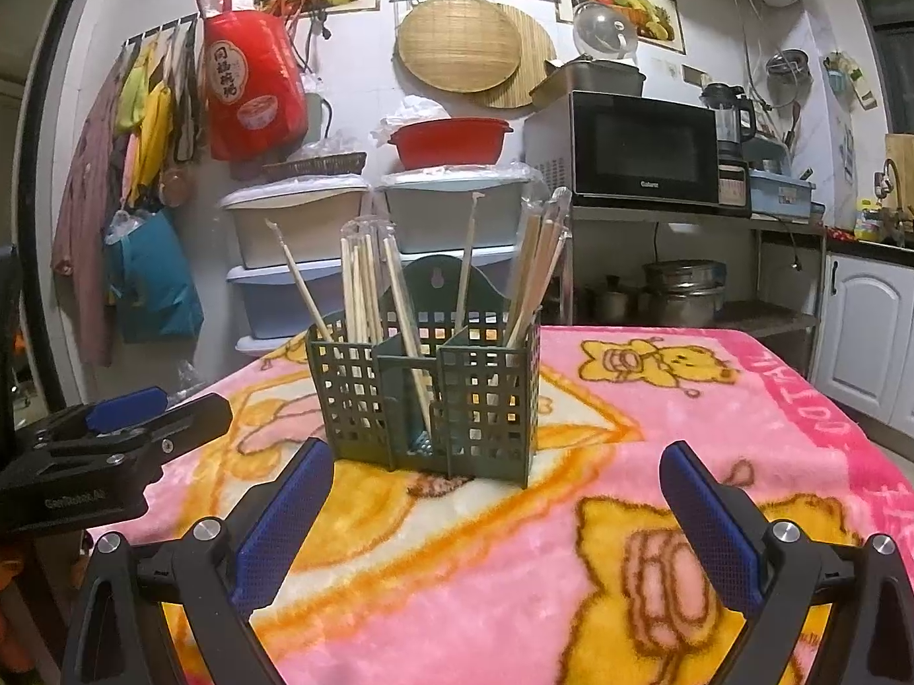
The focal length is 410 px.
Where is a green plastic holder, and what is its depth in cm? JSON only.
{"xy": [479, 383], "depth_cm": 27.3}
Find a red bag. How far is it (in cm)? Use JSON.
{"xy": [255, 99], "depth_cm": 73.8}
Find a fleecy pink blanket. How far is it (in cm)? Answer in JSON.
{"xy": [557, 618], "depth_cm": 16.8}
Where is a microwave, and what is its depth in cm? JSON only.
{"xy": [619, 150], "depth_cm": 85.3}
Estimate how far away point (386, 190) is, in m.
0.807
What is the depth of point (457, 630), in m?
0.163
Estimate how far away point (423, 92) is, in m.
1.045
